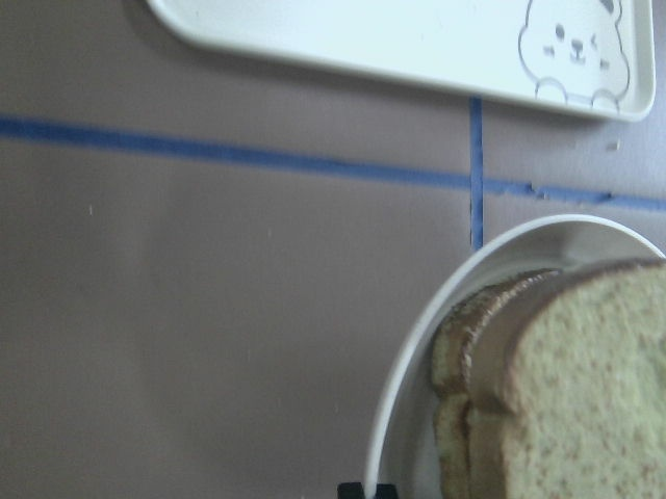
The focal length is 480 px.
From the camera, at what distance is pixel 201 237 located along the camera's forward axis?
250mm

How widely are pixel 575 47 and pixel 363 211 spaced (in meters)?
0.215

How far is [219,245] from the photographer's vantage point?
0.253m

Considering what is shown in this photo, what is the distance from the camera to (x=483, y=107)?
32.3cm

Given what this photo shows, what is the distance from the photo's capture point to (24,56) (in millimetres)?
222

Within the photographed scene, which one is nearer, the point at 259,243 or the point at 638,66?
the point at 259,243

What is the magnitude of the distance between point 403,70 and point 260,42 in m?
0.089

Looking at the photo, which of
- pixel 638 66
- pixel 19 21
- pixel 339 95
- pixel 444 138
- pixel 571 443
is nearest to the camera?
pixel 571 443

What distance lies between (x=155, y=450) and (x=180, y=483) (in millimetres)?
22

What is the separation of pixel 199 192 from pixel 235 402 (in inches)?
4.38

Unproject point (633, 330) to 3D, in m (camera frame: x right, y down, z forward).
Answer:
(0.091, 0.024, 0.146)

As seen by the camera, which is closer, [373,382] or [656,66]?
[373,382]

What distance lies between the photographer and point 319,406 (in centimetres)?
27.2

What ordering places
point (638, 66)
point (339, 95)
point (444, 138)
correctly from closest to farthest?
point (339, 95) → point (444, 138) → point (638, 66)

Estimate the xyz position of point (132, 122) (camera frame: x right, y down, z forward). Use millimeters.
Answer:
(-99, -64, 239)

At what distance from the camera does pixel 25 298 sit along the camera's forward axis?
0.219 meters

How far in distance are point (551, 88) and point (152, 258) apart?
291 millimetres

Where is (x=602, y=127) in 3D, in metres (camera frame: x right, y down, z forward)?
(0.204, -0.095, 0.367)

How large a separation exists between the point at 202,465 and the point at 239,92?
0.196m

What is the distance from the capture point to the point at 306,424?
268 millimetres

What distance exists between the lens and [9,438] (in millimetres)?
215

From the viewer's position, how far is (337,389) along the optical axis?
0.276 meters

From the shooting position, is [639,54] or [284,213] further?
[639,54]
